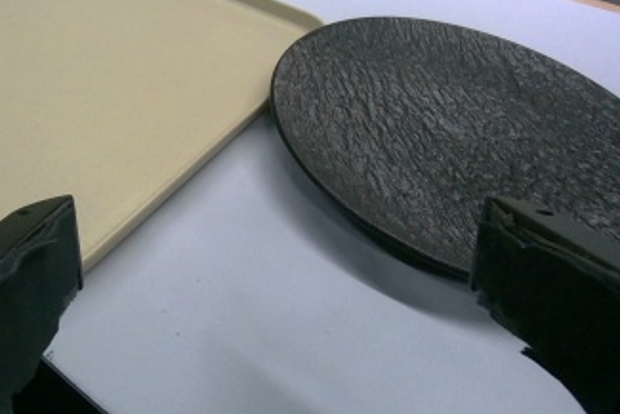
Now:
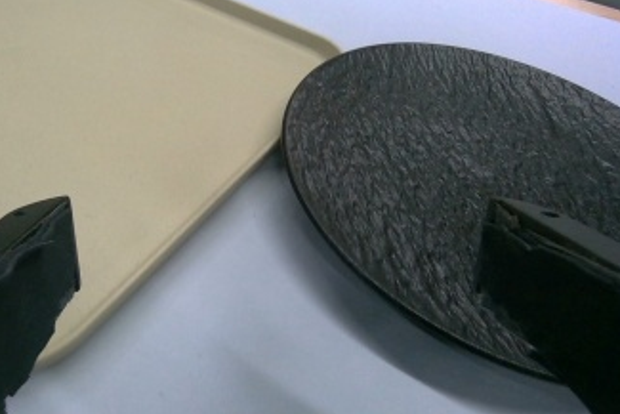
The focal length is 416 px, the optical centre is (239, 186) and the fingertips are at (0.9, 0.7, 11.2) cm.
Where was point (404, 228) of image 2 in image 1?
[382, 173]
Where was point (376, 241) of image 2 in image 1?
[357, 181]
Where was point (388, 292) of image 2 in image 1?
[370, 222]
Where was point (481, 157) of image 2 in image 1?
[454, 117]
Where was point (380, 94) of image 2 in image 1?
[361, 62]
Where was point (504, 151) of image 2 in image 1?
[474, 112]
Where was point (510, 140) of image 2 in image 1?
[480, 102]
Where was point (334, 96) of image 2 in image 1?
[318, 62]
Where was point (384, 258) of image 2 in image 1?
[363, 194]
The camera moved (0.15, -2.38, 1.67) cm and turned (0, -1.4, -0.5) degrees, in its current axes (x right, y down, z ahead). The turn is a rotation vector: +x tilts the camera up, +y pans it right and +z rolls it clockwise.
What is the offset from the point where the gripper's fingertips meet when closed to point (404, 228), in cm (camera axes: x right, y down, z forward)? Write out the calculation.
Same point in image 1: (382, 173)
Lens distortion: small
Without the rotation = (382, 173) rotated by (0, 1.4, 0.5) degrees = (394, 174)
Shift in y = 174 - 228 = -54 px
Pixels from centre = 174 - 186 = -12 px
Depth = (focal length * move down - pixels from centre * move ahead) / shift = (416 * (-2.38) - (-12) * 1.67) / (-54) = (-990.08 - (-20.04)) / (-54) = -970.04 / (-54) = 18.0 cm
Right of the camera = (x - centre x) * depth / focal length = (404 - 239) * 18.0 / 416 = 7.1 cm
Down from the camera = (y - centre y) * depth / focal length = (228 - 186) * 18.0 / 416 = 1.8 cm
Offset = (right, down, depth) - fingertips = (7.1, 1.8, 18.0) - (0.9, 0.7, 11.2) = (6.2, 1.1, 6.8) cm
Between the fingers? no
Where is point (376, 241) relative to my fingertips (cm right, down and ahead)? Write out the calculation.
Same point in image 1: (357, 181)
Lens distortion: small
Without the rotation = (357, 181) rotated by (0, 1.4, 0.5) degrees = (368, 182)
Shift in y = 182 - 241 = -59 px
Pixels from centre = 182 - 186 = -4 px
Depth = (focal length * move down - pixels from centre * move ahead) / shift = (416 * (-2.38) - (-4) * 1.67) / (-59) = (-990.08 - (-6.68)) / (-59) = -983.4 / (-59) = 16.7 cm
Right of the camera = (x - centre x) * depth / focal length = (376 - 239) * 16.7 / 416 = 5.5 cm
Down from the camera = (y - centre y) * depth / focal length = (241 - 186) * 16.7 / 416 = 2.2 cm
Offset = (right, down, depth) - fingertips = (5.5, 2.2, 16.7) - (0.9, 0.7, 11.2) = (4.6, 1.5, 5.5) cm
Between the fingers? no
